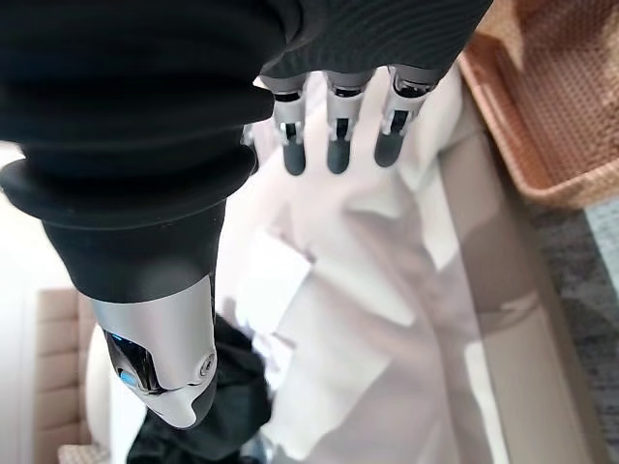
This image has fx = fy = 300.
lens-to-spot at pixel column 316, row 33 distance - 8.2 cm.
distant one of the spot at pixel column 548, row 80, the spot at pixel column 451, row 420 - The spot at pixel column 548, row 80.
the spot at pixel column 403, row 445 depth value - 32.1 cm.
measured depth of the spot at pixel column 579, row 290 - 46.0 cm.
